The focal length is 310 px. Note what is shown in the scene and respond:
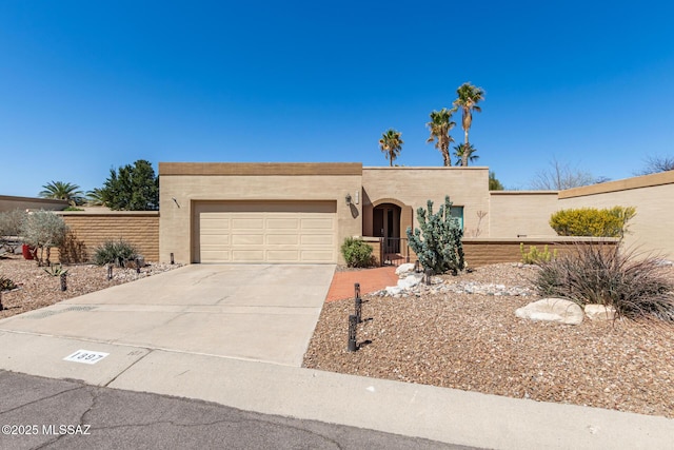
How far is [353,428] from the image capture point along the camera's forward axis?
8.86 feet

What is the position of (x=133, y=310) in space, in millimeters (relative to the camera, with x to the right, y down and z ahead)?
(-4082, 1709, 6180)

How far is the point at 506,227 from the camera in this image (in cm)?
1519

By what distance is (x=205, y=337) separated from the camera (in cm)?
475

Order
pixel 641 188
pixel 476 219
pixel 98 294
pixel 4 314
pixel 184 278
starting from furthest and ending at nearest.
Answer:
1. pixel 476 219
2. pixel 641 188
3. pixel 184 278
4. pixel 98 294
5. pixel 4 314

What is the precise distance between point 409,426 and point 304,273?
25.7 ft

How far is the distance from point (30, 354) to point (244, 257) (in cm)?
832

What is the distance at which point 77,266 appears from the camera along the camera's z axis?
36.8 feet

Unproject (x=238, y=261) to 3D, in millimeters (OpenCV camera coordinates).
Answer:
(-3967, 1485, 12430)

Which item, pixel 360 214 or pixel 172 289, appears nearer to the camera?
pixel 172 289

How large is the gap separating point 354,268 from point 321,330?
20.7ft

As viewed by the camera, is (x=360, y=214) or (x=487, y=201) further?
(x=487, y=201)

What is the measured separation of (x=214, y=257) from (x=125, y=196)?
26.9 meters

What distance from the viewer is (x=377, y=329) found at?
4.73m

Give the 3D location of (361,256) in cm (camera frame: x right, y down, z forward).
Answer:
(89, 113, 1105)

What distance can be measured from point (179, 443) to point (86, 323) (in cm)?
422

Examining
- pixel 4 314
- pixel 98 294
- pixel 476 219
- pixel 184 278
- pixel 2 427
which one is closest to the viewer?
pixel 2 427

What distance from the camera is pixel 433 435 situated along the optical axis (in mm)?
2598

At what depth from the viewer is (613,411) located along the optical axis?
283 centimetres

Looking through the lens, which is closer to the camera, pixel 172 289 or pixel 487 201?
pixel 172 289

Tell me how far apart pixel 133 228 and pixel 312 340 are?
437 inches

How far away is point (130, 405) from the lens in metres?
3.03

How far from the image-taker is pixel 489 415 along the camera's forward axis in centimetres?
282
